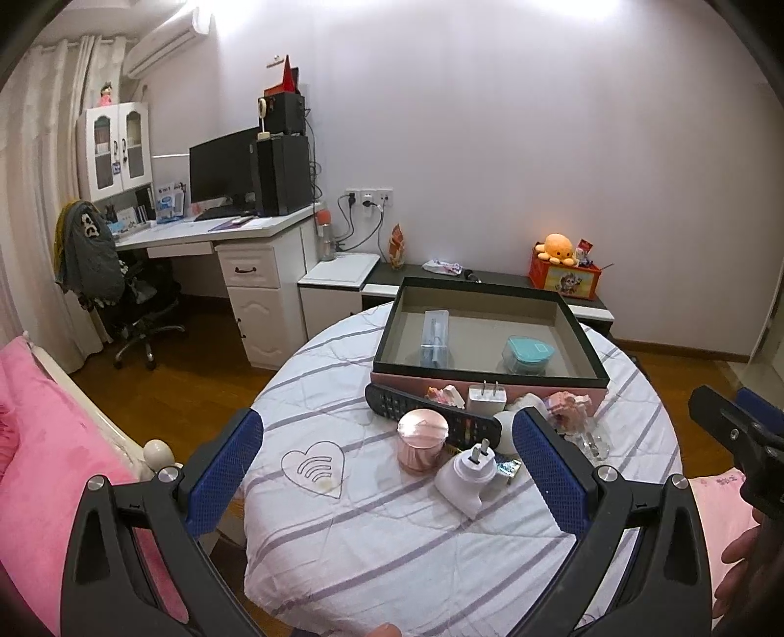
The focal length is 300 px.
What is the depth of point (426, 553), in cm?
18.9
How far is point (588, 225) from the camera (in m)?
1.244
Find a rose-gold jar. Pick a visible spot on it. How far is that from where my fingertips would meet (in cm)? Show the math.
Where the fingertips would meet: at (384, 401), depth: about 13.1 cm
Rose-gold jar: at (423, 429), depth: about 25.1 cm
Forward = object depth - fingertip depth = 25.1 - 13.1 = 12.0 cm
Right of the fingertips: about 3.4 cm
Down from the fingertips: about 5.9 cm
Total distance = sqrt(forward^2 + right^2 + down^2) = sqrt(12.0^2 + 3.4^2 + 5.9^2) = 13.8 cm
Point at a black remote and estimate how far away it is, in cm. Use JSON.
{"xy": [469, 428], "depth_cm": 25.7}
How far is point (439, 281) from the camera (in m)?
0.502
